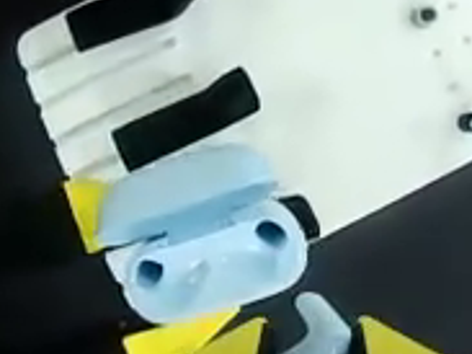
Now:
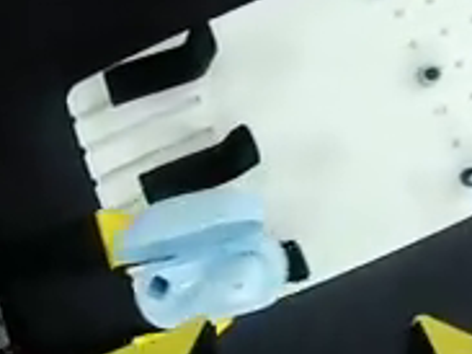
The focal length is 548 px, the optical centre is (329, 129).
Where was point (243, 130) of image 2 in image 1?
[239, 74]
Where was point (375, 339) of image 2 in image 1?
[375, 298]
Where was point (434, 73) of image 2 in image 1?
[429, 14]
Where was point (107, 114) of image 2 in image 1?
[66, 64]
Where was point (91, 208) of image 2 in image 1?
[55, 177]
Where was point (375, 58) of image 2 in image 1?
out of view
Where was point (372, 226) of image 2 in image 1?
[370, 176]
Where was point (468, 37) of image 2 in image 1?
out of view
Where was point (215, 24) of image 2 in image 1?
out of view
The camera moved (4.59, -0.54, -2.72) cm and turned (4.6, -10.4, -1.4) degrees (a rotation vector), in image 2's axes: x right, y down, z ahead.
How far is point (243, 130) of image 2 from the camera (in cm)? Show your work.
Match in image 1: (239, 74)
Lens distortion: small
With the camera's turn undone = (239, 74) rotated by (-4.6, 10.4, 1.4) degrees = (340, 118)
Parallax in x = 340 - 243 = 97 px
Pixels from centre = 340 - 329 = 11 px
Depth = (focal length * move right - pixels from centre * move ahead) / parallax = (548 * 4.59 - 11 * (-2.72)) / 97 = (2515.32 - (-29.92)) / 97 = 2545.24 / 97 = 26.2 cm
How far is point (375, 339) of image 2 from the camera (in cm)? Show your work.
Match in image 1: (375, 298)
Lens distortion: too large to triangulate
Depth ~ 28.9 cm
